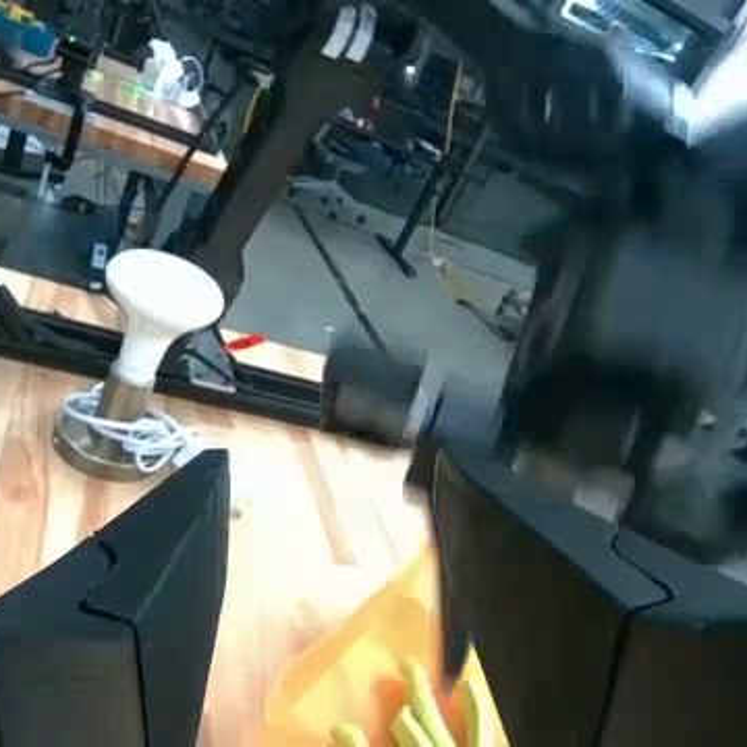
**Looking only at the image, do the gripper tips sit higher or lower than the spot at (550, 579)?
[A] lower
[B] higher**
[B]

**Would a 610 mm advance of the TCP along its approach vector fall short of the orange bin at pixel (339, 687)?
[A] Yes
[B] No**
[B]

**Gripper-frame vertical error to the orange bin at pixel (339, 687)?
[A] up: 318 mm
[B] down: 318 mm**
[B]

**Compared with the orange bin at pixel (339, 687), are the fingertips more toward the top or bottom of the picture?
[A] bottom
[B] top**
[B]

